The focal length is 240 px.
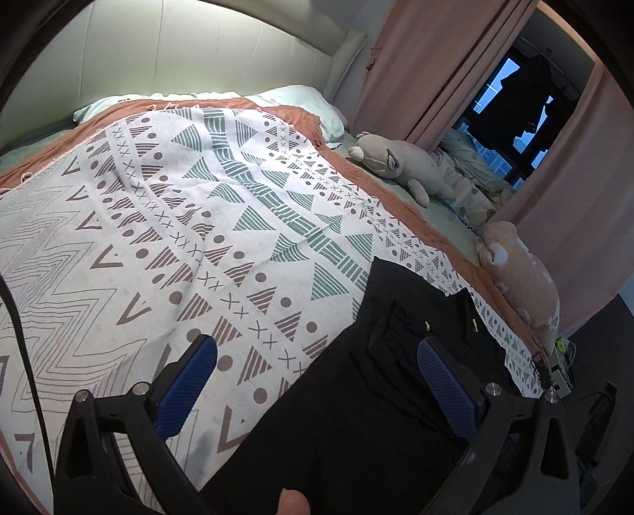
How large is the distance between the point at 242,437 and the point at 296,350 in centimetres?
12.5

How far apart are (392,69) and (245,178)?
4.225 feet

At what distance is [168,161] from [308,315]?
14.75 inches

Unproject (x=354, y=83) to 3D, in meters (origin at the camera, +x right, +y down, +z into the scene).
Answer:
(0.242, -1.160, 1.203)

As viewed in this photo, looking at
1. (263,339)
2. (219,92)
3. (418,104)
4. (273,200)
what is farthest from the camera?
(418,104)

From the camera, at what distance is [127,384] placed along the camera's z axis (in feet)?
0.494

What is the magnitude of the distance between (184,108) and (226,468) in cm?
59.6

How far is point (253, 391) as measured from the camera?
0.695ft

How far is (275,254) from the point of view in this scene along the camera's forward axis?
371mm

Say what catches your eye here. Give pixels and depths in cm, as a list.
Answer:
- grey plush toy (400, 166): 92.9 cm
- black garment (368, 404): 25.7 cm
- peach plush toy (519, 273): 76.1 cm
- white blanket (158, 222): 29.7 cm

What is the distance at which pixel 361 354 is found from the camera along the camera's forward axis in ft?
0.983

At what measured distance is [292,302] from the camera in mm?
325

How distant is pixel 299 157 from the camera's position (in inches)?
26.36

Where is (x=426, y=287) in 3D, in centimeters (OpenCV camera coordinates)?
(23.7, 4.2, 48.6)

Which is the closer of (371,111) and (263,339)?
(263,339)

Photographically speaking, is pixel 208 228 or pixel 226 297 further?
pixel 208 228

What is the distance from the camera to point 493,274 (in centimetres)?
80.1

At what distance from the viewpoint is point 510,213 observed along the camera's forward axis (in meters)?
1.112
